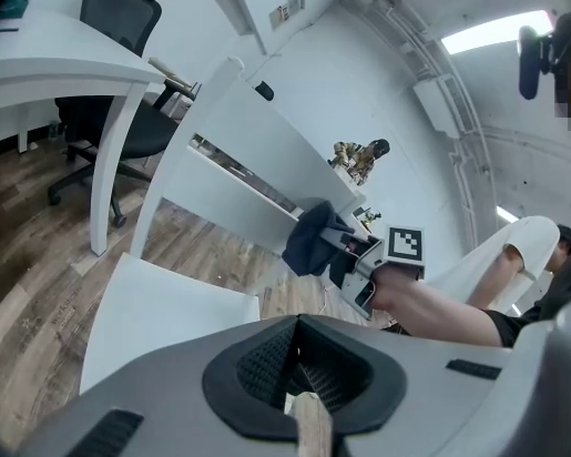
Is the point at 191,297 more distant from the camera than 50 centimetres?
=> no
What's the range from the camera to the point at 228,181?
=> ~27.1 centimetres
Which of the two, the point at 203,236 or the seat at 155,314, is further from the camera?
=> the point at 203,236
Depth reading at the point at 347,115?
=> ~222.5 centimetres
